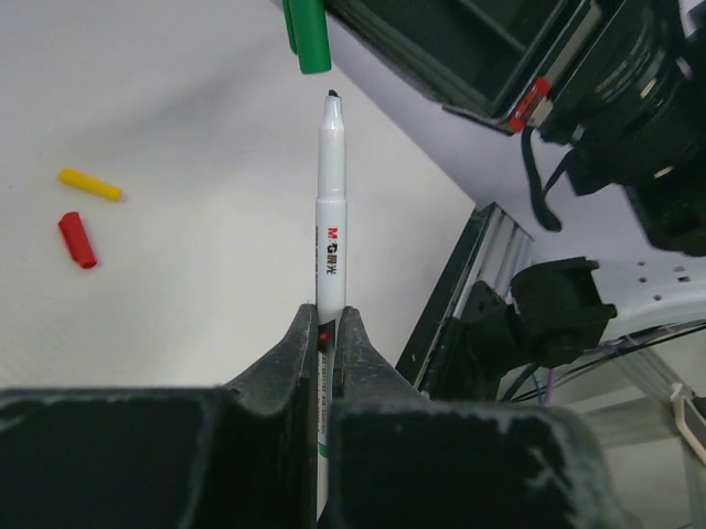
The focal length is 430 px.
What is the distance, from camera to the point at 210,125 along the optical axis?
431 millimetres

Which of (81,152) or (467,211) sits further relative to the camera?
(467,211)

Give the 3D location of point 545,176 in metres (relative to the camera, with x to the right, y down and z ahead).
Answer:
(0.284, -0.133, 0.630)

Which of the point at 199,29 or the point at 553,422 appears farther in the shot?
the point at 199,29

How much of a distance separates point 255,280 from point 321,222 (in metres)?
0.26

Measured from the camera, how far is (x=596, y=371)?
2.280ft

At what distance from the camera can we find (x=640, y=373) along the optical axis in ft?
2.26

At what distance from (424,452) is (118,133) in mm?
413

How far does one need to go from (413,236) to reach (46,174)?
1.224 ft

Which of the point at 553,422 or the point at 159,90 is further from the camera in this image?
the point at 159,90

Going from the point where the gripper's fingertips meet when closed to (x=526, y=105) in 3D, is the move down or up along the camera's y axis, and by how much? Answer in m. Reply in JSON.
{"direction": "up", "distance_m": 0.078}

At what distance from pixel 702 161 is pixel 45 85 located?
0.46 m

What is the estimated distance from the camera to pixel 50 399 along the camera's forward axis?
0.116 feet

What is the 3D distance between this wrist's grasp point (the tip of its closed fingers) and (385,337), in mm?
286

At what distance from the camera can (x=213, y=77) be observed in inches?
18.45

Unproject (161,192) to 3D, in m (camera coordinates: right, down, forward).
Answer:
(-0.161, -0.064, 0.364)

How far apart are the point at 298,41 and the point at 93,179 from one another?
0.26 m

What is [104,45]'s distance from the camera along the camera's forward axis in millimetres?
405

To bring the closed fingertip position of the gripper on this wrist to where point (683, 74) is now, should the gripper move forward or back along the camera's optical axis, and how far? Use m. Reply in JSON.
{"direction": "forward", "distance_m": 0.043}

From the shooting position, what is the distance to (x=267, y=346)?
35.1cm

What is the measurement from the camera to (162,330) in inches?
12.17

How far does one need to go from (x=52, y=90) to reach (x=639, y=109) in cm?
41.4

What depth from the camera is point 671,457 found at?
643 mm

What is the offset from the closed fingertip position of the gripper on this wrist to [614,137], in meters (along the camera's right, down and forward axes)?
(0.124, -0.081, 0.053)

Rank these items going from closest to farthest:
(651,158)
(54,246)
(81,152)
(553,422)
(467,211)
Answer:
(553,422)
(651,158)
(54,246)
(81,152)
(467,211)

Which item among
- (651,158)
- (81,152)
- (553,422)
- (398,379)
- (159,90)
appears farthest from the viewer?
(159,90)

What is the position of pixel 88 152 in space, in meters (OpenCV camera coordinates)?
(-0.211, -0.092, 0.343)
